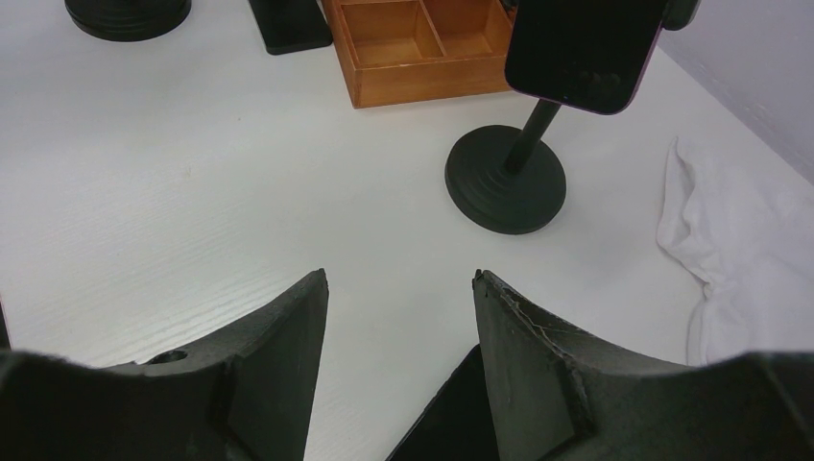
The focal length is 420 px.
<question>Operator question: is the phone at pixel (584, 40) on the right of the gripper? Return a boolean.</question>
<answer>true</answer>
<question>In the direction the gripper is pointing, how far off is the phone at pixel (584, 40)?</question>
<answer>4.8 in</answer>
